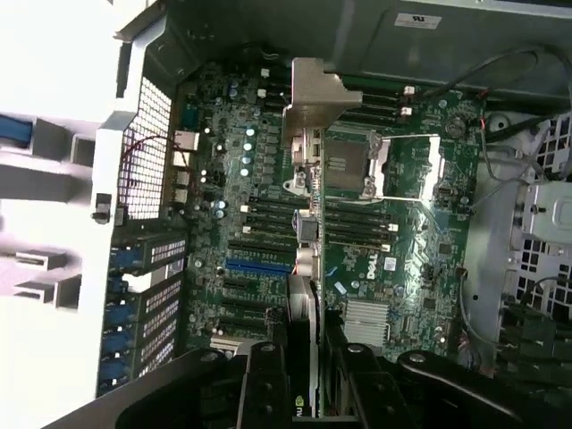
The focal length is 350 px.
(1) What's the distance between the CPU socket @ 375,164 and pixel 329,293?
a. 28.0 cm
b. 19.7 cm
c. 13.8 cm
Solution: c.
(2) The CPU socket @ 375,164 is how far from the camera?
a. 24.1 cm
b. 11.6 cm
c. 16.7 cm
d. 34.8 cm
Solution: d.
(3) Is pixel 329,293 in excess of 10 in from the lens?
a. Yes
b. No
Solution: a.
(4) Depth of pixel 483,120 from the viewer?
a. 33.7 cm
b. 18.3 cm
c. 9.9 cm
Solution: a.
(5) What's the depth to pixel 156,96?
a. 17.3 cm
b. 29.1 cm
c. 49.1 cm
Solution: b.
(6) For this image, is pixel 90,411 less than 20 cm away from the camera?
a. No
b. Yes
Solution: b.
